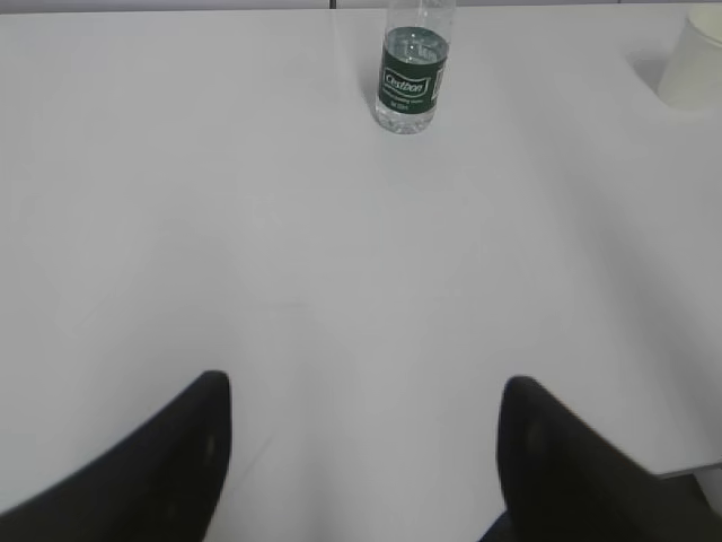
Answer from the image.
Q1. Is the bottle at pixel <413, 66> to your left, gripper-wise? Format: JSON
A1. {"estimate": false}

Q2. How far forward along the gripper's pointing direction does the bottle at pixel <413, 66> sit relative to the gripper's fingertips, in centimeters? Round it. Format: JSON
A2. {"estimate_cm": 39}

